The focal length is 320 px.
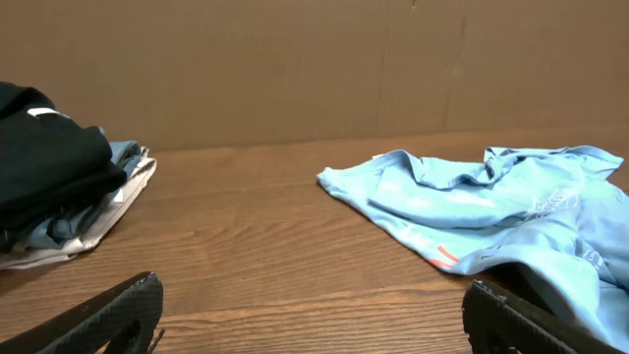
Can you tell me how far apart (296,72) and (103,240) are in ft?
1.26

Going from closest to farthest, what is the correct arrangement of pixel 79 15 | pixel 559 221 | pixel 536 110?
1. pixel 559 221
2. pixel 79 15
3. pixel 536 110

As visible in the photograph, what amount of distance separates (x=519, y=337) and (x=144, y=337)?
9.5 centimetres

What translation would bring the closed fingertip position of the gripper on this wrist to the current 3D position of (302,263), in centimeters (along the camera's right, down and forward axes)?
(-1.3, 5.6, 24.5)

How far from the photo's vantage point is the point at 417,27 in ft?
1.80

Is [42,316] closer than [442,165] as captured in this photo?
Yes

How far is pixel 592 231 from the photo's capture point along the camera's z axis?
37.5 centimetres

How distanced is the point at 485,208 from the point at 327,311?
9.98 inches

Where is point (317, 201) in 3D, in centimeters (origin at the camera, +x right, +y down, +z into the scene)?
(0.3, 3.1, 44.4)

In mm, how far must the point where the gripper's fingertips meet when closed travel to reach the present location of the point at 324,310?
213

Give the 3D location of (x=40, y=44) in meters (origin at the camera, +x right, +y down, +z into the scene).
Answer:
(-0.424, -0.206, 0.488)

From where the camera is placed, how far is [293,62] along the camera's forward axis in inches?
21.56

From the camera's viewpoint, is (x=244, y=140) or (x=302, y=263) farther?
(x=244, y=140)

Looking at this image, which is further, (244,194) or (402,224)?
(244,194)

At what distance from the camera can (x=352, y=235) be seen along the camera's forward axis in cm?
38.0

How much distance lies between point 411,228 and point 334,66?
32.2 cm

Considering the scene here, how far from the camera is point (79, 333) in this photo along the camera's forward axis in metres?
0.06

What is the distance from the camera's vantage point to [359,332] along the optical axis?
0.27m

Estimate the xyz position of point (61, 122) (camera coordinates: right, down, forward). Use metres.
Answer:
(-0.280, -0.062, 0.348)

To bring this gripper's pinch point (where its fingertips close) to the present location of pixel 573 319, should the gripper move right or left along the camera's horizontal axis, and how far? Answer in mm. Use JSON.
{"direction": "right", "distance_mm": 208}

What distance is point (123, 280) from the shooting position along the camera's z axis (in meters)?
0.32

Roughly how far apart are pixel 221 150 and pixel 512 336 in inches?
22.35

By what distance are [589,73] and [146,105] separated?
2.796 ft

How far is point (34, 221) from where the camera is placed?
0.993ft

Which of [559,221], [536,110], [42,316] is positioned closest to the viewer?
[42,316]

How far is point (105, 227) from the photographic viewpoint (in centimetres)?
37.7

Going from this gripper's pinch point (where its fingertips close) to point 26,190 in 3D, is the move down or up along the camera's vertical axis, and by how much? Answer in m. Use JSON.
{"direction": "up", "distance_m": 0.023}
